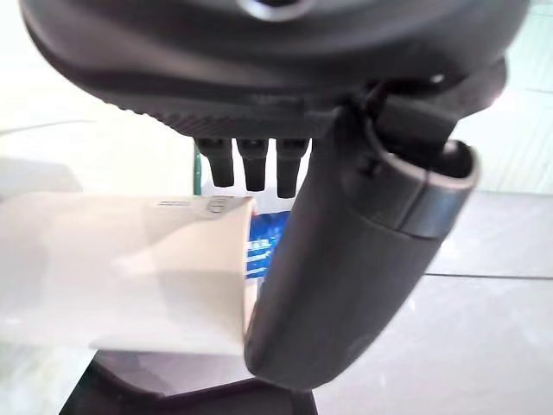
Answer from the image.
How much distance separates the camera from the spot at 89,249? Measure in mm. ~107 mm
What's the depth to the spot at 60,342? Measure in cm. ~11.7 cm
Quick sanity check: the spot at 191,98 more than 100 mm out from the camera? No
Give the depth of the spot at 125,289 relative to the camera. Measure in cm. ~10.4 cm
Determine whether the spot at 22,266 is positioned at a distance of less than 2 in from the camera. No
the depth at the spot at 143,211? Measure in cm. ~11.9 cm
